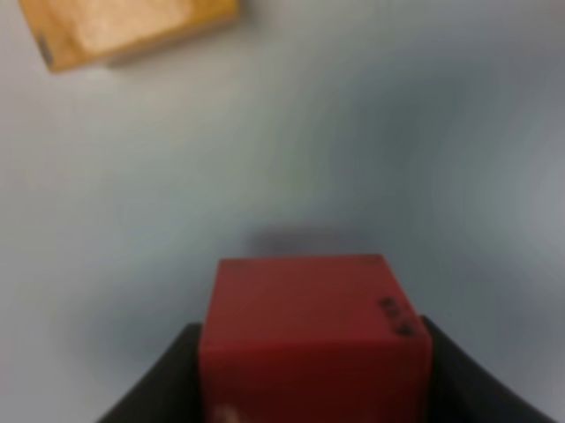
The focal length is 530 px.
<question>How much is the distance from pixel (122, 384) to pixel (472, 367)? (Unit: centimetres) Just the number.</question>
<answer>11.4</answer>
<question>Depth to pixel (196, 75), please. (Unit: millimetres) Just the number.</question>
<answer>145</answer>
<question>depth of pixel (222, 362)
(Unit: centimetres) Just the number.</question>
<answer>9.6</answer>
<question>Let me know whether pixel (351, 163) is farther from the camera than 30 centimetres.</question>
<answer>nope</answer>
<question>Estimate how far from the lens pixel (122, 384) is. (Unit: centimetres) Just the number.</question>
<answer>16.6</answer>
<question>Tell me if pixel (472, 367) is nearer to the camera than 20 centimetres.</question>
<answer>yep</answer>
